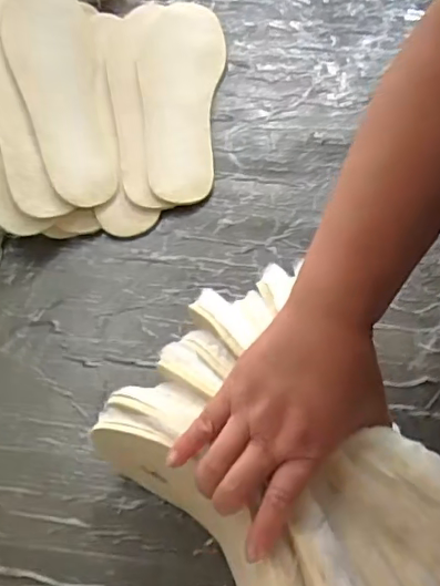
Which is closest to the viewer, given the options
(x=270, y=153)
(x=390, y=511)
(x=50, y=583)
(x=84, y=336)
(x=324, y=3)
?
(x=390, y=511)

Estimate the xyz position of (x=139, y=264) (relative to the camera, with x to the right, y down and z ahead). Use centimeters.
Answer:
(-7.6, -2.7, 58.2)

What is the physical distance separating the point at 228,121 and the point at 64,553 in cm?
43.3

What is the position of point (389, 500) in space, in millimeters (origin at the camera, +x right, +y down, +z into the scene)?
(107, 130, 394)

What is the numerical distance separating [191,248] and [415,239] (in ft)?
0.832

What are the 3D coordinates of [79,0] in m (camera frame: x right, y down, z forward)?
(-0.153, -0.317, 0.662)

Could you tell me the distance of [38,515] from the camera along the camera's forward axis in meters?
0.491

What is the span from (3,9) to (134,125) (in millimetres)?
170

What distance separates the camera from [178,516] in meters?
0.482

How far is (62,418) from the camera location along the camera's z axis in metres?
0.523

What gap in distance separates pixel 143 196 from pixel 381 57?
309 millimetres

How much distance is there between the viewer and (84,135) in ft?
1.935

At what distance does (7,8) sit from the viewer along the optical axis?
1.987 ft

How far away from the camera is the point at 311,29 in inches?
27.28

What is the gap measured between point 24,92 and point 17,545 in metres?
0.397

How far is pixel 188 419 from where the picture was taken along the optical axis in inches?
16.73

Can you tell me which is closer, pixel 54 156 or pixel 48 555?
pixel 48 555

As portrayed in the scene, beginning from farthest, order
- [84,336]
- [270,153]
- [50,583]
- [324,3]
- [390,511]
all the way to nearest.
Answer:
1. [324,3]
2. [270,153]
3. [84,336]
4. [50,583]
5. [390,511]

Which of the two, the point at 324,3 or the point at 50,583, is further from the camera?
the point at 324,3

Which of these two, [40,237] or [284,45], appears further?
[284,45]

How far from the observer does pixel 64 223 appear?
578 mm

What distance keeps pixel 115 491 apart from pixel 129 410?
92 millimetres

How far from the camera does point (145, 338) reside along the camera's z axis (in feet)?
1.802
